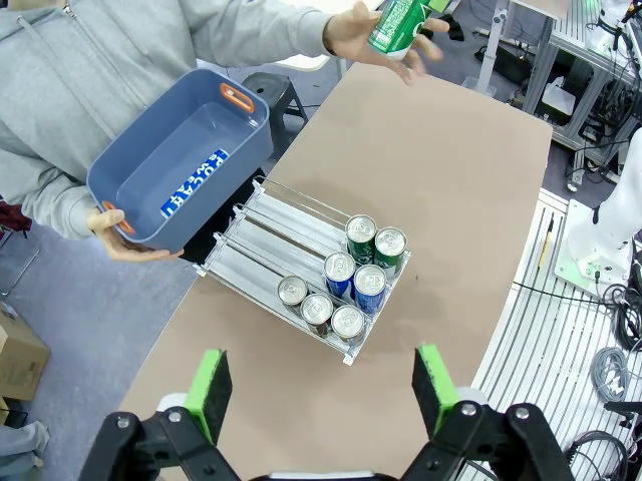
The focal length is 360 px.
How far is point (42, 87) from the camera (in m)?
0.419
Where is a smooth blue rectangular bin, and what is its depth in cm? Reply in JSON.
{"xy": [197, 142], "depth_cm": 64.0}
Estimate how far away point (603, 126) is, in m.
1.539
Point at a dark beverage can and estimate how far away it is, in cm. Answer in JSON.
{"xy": [368, 276], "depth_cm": 56.1}
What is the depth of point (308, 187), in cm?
80.9
